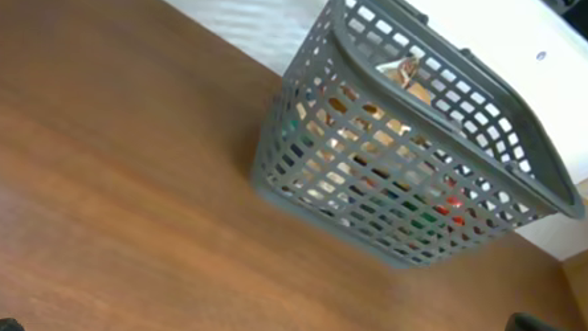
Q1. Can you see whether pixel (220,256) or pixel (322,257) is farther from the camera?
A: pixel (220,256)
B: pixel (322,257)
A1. B

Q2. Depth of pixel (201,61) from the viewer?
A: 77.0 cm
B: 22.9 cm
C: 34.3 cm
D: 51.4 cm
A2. A

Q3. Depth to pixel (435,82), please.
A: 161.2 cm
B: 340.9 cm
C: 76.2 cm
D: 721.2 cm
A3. C

